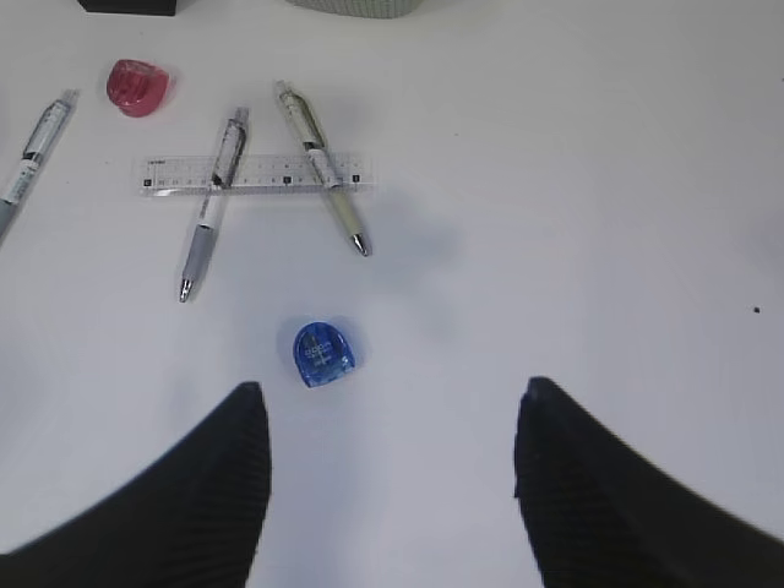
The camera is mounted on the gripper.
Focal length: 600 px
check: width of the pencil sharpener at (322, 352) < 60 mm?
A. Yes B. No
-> A
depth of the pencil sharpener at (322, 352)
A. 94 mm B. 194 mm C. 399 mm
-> C
